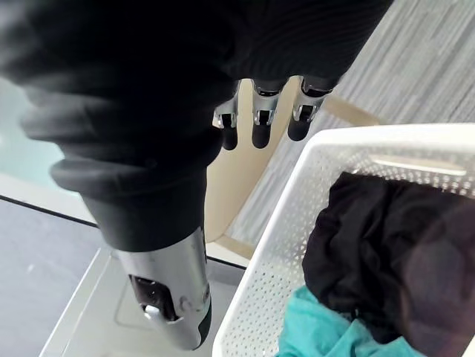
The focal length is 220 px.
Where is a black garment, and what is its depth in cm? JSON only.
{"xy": [390, 258], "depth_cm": 21.2}
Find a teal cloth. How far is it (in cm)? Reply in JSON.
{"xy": [315, 331], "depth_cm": 27.9}
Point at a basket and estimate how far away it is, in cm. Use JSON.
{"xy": [429, 154], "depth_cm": 18.9}
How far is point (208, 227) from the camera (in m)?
0.448
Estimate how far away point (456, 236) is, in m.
0.172
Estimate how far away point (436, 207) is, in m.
0.198
